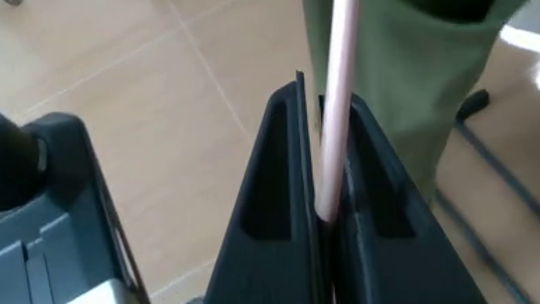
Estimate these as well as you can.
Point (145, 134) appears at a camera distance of 1.38 m.
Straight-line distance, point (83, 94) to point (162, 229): 0.61 m.
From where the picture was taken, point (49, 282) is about 0.42 m away.
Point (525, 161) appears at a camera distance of 1.01 m.
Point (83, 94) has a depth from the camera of 1.53 m.
